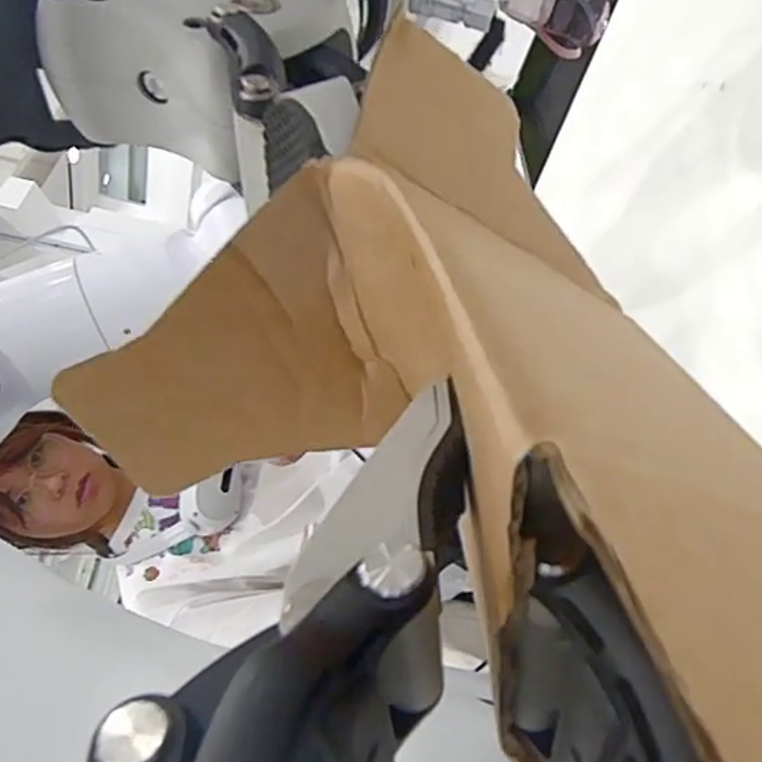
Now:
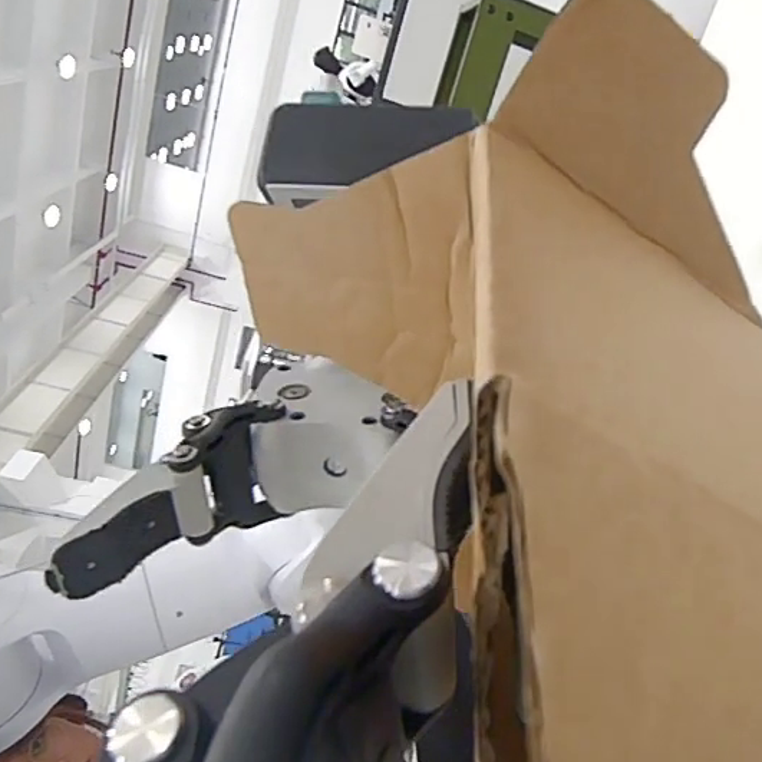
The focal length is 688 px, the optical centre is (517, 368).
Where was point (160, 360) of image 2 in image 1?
hidden
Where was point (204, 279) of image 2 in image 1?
out of view
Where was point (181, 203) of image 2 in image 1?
out of view
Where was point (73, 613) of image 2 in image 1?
[17, 335]
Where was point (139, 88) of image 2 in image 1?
out of view
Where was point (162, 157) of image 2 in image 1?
out of view
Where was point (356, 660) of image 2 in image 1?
on the gripper
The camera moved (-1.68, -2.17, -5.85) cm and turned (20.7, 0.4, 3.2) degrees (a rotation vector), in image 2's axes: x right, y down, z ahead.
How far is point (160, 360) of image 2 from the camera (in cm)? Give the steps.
Same point in image 1: hidden, so can't triangulate
Depth by eye ≈ 658.5 cm
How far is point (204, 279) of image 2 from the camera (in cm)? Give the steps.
Same point in image 1: out of view, so can't triangulate
Depth by eye ≈ 700.1 cm
